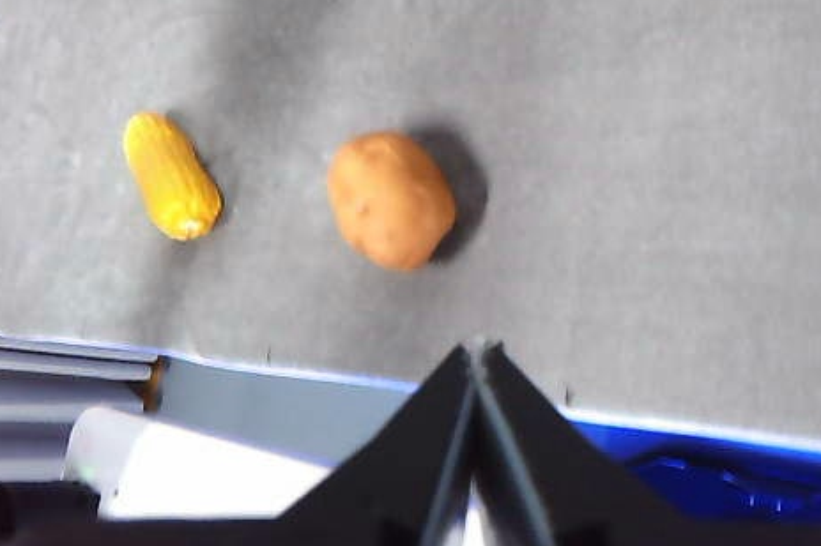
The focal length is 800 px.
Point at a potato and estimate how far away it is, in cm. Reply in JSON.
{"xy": [391, 198], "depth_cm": 41.8}
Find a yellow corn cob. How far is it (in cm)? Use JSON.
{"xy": [179, 193], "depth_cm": 55.7}
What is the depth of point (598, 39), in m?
0.429
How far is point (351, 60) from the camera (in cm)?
53.9
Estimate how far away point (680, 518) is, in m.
0.079
